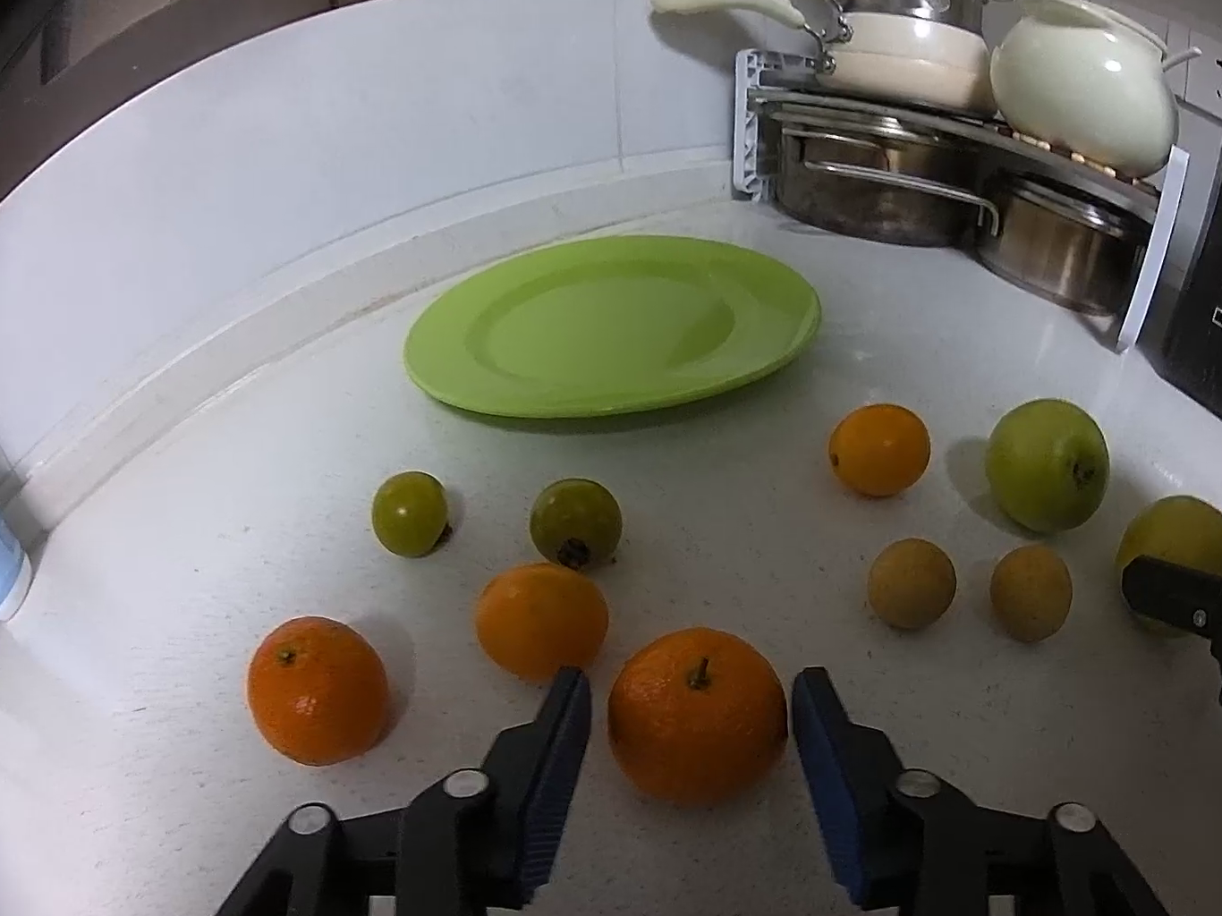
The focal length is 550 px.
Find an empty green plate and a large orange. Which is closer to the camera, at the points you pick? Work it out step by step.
Empty green plate: at (608, 327), depth ≈ 27.5 cm
Large orange: at (698, 716), depth ≈ 10.4 cm
Compare the depths: 10.4 < 27.5
Closer to the camera: large orange
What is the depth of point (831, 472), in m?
0.203
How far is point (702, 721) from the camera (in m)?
0.103
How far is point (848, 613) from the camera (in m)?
0.160
